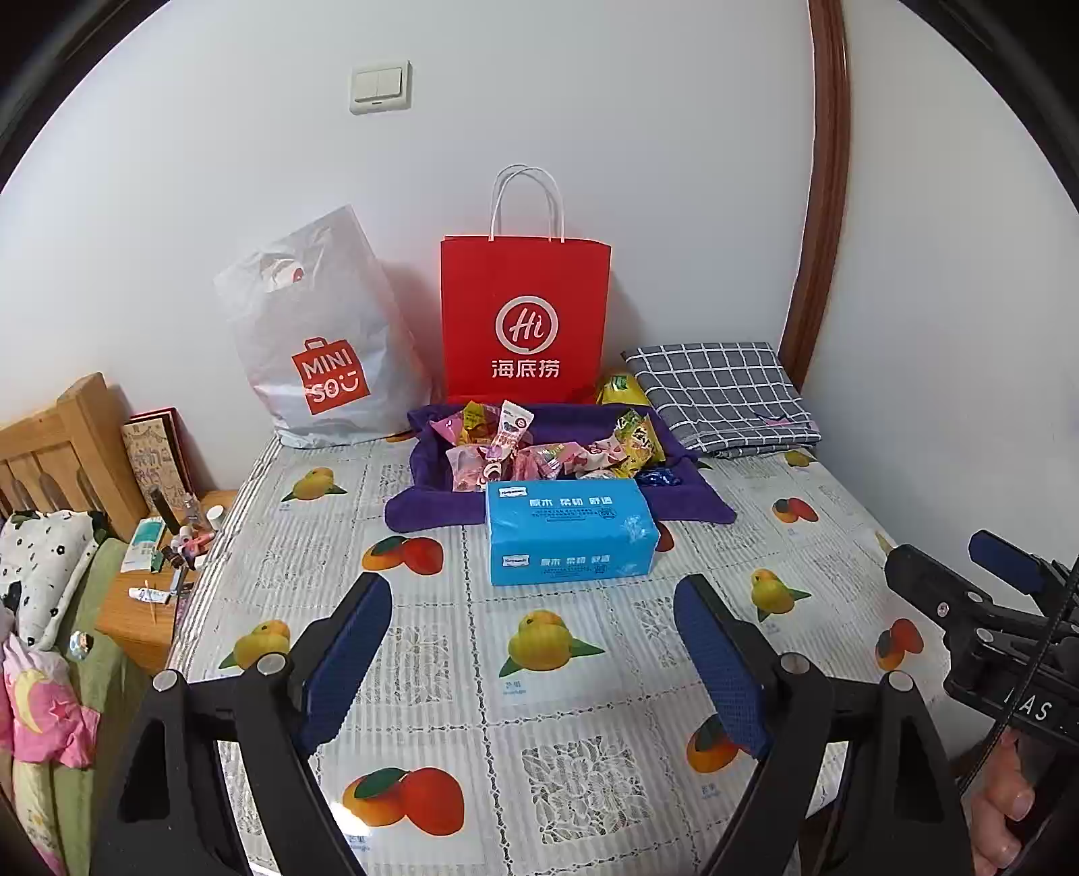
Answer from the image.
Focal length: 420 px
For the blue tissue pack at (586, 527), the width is 0.097m.
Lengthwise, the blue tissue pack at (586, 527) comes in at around 0.148m.
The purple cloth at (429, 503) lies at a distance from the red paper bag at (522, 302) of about 0.287m.
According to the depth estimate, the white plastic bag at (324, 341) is 0.455m from the camera.
